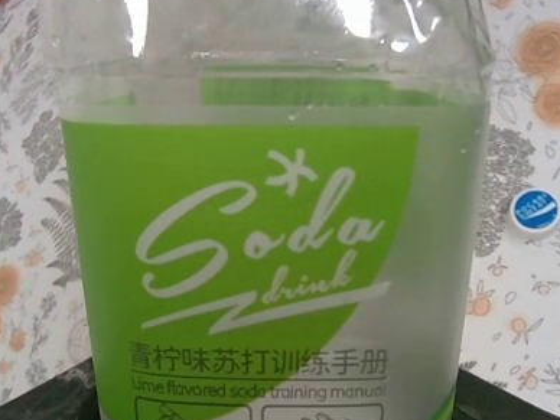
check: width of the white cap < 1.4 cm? No
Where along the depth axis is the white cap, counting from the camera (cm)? It's 34.0 cm away.
